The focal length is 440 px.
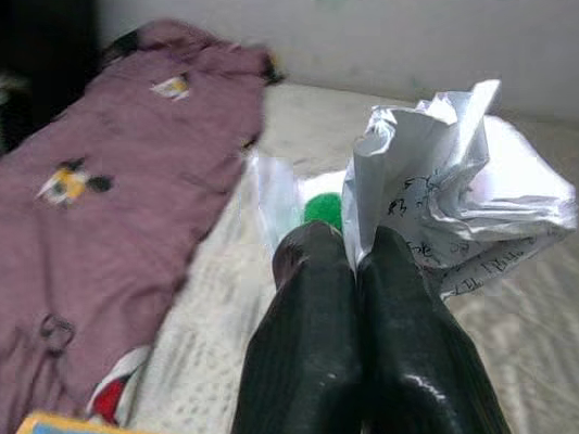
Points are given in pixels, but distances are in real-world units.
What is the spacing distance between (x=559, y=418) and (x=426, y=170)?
0.540 m

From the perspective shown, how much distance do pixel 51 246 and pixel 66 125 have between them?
0.387 metres

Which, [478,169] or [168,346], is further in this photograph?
[168,346]

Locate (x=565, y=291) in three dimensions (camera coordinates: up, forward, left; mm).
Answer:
(-119, 681, -440)

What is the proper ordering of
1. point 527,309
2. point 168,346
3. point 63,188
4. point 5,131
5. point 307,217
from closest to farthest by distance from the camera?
1. point 307,217
2. point 168,346
3. point 527,309
4. point 63,188
5. point 5,131

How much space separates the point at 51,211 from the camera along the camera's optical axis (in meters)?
0.697

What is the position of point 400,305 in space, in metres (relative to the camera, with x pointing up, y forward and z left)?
(-0.013, 0.066, -0.017)

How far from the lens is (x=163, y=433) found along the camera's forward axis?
448mm

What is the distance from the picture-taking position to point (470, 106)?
10.3 cm

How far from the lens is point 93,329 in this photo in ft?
1.671

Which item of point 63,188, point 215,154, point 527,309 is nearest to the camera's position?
point 527,309

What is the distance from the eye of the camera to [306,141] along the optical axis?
102.6 centimetres

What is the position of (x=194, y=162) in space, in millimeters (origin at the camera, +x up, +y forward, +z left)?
(103, 850, 179)

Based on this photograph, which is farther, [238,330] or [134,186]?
[134,186]

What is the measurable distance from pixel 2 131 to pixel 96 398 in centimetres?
97.0

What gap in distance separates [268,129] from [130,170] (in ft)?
1.201

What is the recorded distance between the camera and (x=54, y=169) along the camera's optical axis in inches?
31.42

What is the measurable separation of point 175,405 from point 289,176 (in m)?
0.420

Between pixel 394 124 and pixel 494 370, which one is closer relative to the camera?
pixel 394 124

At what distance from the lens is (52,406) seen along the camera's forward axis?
17.09 inches

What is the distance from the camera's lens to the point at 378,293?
0.069 metres

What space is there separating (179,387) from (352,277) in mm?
475

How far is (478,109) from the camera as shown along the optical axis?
0.333ft
